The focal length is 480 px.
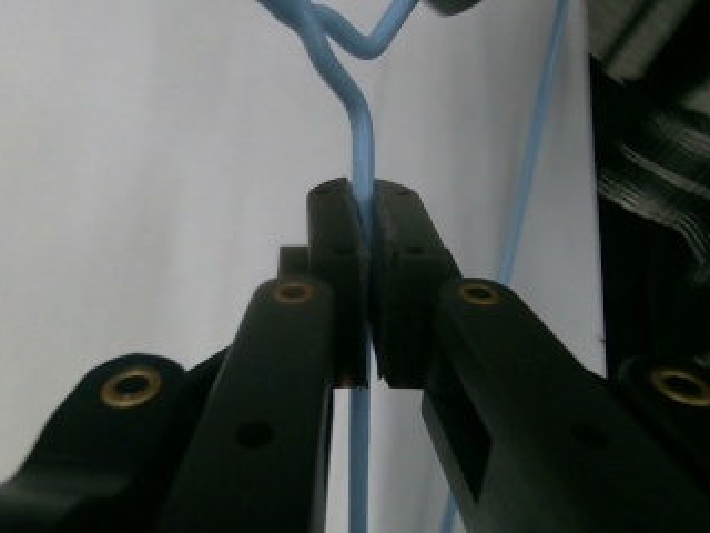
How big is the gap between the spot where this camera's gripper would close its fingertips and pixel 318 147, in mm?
163

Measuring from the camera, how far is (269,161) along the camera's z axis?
0.833 feet

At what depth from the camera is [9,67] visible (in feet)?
0.825

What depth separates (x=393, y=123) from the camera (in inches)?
10.47

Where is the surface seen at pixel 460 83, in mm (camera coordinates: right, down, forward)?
(59, -104, 276)

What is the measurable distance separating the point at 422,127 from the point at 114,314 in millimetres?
187

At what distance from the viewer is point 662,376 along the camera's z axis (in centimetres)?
6.5

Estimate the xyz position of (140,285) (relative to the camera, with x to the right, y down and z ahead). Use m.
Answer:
(-0.106, 0.009, 0.233)

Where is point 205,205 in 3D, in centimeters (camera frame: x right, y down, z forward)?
(-7.7, -3.2, 24.5)

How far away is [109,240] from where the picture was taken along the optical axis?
23.6cm

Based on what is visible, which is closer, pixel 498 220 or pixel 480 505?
pixel 480 505

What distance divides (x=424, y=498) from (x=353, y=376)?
0.160 meters

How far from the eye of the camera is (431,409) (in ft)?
0.279

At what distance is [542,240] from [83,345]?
23.7 centimetres

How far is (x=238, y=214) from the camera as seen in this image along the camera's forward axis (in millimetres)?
246

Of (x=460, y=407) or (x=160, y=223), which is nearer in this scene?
(x=460, y=407)

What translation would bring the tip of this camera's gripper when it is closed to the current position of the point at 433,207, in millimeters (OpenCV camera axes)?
(42, -26, 149)

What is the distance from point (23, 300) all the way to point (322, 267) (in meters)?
0.209

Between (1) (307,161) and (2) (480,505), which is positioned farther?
(1) (307,161)

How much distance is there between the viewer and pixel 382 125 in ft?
0.869

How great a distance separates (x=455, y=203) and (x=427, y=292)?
183 millimetres

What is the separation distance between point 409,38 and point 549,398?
26.6 cm

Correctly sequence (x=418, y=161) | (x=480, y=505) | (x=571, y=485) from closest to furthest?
(x=571, y=485) → (x=480, y=505) → (x=418, y=161)

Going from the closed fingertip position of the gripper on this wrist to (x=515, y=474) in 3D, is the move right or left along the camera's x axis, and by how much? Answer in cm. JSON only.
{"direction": "right", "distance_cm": 1.9}

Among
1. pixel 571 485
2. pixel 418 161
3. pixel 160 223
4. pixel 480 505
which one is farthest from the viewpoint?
pixel 418 161

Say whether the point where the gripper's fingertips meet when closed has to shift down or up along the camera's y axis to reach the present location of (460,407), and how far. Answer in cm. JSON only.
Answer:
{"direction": "down", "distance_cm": 2.7}

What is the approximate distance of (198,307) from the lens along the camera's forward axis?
0.764 ft
